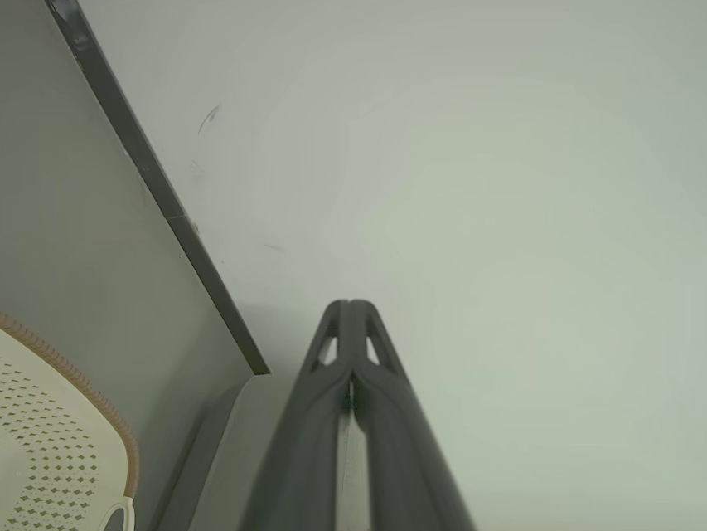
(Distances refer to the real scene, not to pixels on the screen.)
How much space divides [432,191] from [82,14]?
0.634 m

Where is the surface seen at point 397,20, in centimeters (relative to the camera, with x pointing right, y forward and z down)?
(6.6, 60.5, -36.4)

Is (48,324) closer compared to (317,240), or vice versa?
(48,324)

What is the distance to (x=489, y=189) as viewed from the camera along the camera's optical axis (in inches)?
27.76

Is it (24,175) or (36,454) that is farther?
(24,175)

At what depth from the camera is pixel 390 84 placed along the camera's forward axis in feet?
2.125

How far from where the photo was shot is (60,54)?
2.155ft

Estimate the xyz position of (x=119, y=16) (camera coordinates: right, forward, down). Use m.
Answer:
(-0.365, 0.631, -0.390)

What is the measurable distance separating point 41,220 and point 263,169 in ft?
1.155

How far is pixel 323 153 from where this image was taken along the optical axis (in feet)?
2.333

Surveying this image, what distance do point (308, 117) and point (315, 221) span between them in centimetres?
18.7

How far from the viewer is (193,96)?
68.4 cm

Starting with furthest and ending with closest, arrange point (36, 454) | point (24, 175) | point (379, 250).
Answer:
point (379, 250)
point (24, 175)
point (36, 454)

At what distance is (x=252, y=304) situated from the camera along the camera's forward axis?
89.2cm

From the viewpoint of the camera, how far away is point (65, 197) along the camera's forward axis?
2.082ft

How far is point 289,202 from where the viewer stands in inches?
30.05

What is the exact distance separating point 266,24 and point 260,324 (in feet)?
1.935

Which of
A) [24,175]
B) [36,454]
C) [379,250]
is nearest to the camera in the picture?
[36,454]

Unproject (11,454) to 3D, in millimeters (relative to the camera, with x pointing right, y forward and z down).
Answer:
(-381, 425, 210)

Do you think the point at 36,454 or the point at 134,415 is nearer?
the point at 36,454

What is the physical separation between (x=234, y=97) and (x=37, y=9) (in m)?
0.329

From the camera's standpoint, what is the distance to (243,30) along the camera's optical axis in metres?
0.628

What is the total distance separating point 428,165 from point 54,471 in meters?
0.673
